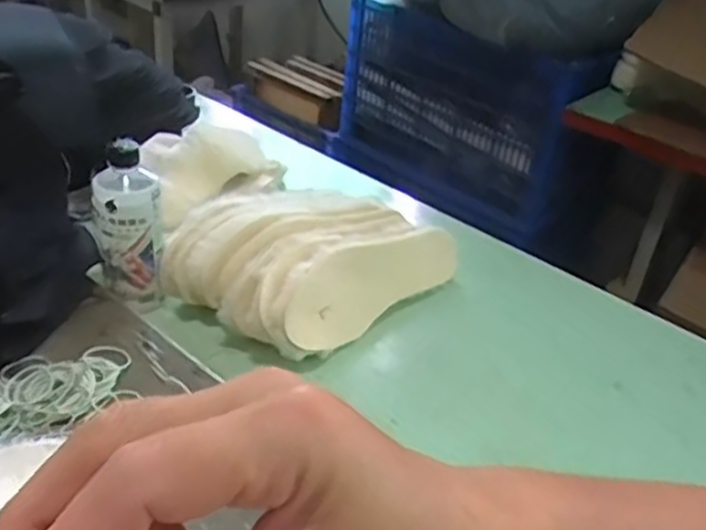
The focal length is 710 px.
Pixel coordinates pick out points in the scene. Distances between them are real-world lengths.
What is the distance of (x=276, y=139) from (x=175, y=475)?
101.7cm

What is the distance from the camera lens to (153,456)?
165 millimetres

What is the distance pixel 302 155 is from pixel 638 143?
2.138 ft

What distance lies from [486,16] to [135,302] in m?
1.007

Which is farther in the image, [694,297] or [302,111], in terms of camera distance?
[302,111]

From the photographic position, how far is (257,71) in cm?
212.1

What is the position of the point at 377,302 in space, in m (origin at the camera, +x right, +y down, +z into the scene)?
(0.028, 0.042, 0.807)

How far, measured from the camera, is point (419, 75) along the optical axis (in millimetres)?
1710

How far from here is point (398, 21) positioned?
1.684 metres

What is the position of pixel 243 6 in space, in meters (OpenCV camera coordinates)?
(-0.397, -0.935, 2.571)

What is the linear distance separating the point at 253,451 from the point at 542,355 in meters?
0.674

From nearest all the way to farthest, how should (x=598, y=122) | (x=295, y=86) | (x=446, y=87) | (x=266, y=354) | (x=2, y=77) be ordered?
(x=266, y=354) → (x=2, y=77) → (x=598, y=122) → (x=446, y=87) → (x=295, y=86)

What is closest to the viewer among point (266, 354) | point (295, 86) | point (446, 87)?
point (266, 354)

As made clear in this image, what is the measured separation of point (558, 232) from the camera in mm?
1722

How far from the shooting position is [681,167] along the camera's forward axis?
52.08 inches

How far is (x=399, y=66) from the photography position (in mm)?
1746

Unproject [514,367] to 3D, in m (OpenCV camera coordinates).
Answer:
(0.180, 0.114, 0.789)

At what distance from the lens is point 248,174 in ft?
3.311

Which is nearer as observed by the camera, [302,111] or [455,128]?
[455,128]

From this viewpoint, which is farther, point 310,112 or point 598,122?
point 310,112

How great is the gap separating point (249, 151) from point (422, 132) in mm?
840

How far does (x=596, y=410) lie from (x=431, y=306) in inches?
8.38

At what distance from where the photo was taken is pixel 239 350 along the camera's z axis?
740 millimetres
